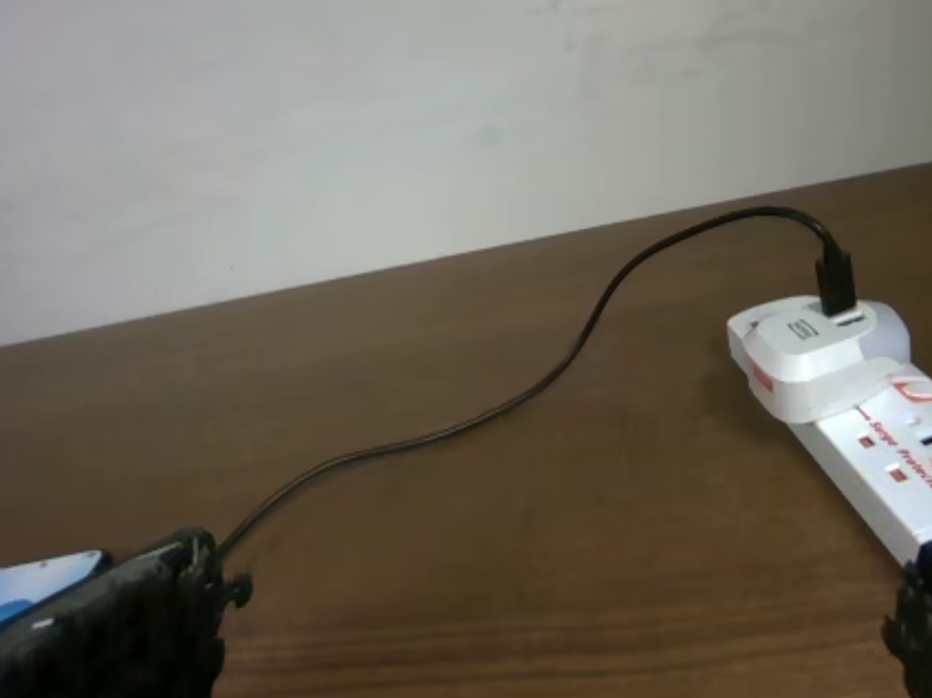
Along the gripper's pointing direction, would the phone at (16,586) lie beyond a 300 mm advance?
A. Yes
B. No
B.
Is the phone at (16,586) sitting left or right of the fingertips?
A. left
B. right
A.
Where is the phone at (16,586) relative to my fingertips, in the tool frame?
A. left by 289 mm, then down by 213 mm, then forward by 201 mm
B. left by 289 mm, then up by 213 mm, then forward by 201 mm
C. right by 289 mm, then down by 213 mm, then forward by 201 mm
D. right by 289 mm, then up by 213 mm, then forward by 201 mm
A.
